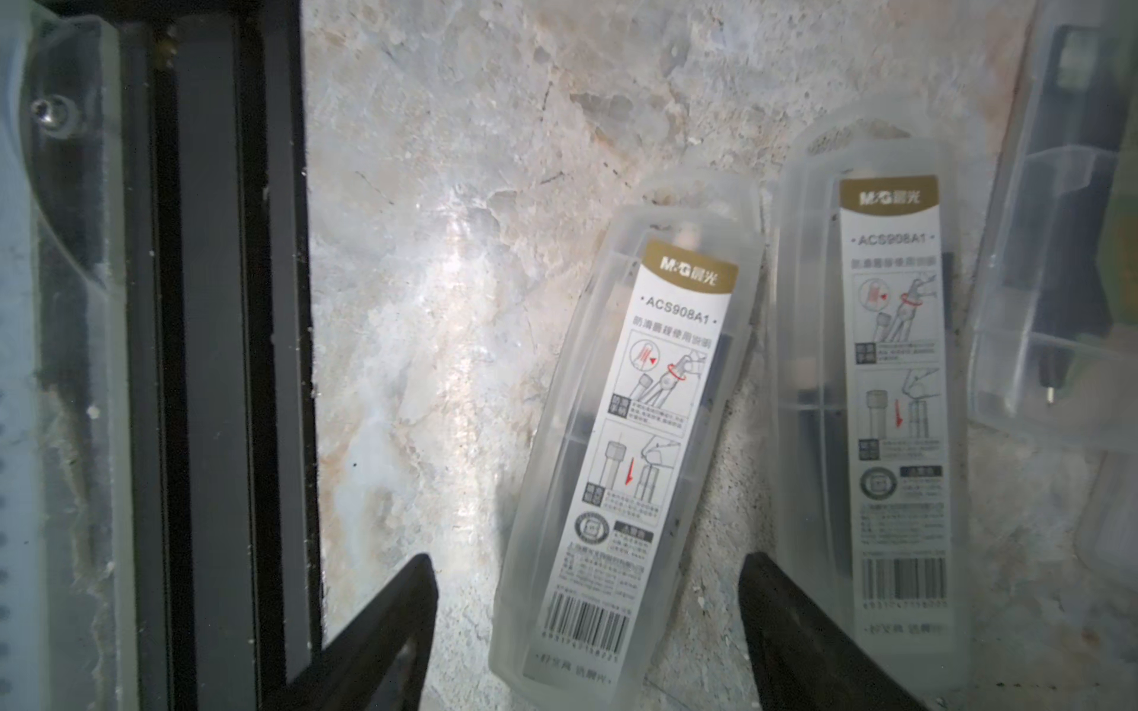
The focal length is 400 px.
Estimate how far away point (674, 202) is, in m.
0.125
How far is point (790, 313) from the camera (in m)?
0.120
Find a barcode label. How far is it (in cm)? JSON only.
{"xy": [587, 623], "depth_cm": 10.8}
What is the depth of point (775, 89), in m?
0.124
